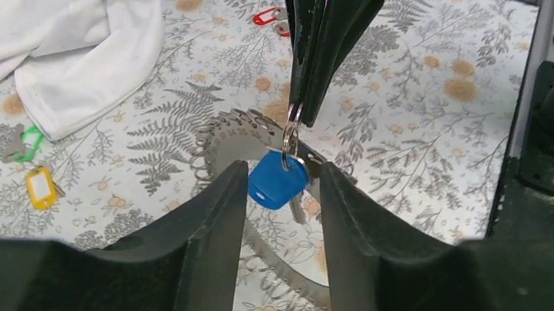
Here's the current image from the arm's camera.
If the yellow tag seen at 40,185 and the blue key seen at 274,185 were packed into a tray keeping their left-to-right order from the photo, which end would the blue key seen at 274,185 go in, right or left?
right
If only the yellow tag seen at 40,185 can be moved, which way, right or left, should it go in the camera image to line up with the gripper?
right
